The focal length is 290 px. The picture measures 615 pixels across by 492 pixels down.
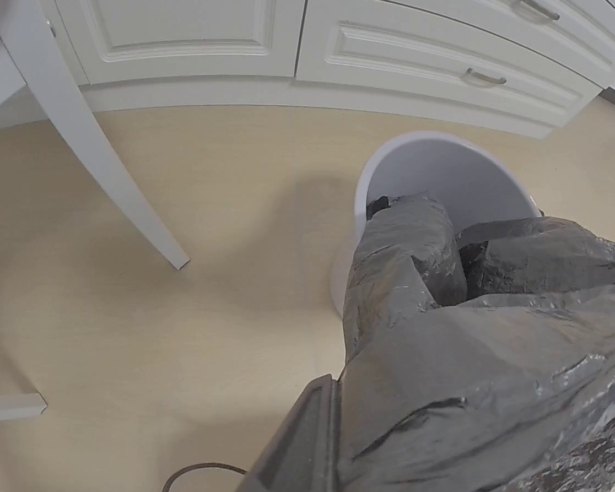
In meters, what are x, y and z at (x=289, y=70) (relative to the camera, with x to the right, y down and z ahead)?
(-0.039, -0.326, 0.479)

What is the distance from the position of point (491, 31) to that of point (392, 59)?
0.201m

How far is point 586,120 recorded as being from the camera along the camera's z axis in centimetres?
86.4

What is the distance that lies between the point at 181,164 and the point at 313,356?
0.402 metres

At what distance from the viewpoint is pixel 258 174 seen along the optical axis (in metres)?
0.508

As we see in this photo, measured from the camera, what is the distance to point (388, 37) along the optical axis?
41.5 centimetres

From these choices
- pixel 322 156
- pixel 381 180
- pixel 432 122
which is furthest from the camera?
pixel 432 122

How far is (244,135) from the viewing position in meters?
0.535

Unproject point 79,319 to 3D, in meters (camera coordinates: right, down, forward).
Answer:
(-0.356, 0.115, 0.376)

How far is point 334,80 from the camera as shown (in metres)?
0.507

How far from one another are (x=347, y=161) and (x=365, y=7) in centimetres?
27.9

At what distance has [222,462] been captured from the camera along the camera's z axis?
1.104 feet

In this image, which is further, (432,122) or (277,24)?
(432,122)

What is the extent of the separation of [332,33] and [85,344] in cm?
63.2

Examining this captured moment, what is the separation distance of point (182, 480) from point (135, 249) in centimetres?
35.2

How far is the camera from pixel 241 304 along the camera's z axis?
0.423 meters

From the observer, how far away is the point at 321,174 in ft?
1.725

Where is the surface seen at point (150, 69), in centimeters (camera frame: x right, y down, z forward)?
(-29.2, -31.6, 43.4)

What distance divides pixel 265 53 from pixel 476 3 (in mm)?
378

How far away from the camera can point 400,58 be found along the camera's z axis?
456 millimetres

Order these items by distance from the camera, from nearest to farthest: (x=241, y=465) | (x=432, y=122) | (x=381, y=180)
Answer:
(x=381, y=180) < (x=241, y=465) < (x=432, y=122)

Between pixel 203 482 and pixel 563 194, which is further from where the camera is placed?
pixel 563 194

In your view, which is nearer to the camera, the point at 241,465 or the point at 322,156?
the point at 241,465
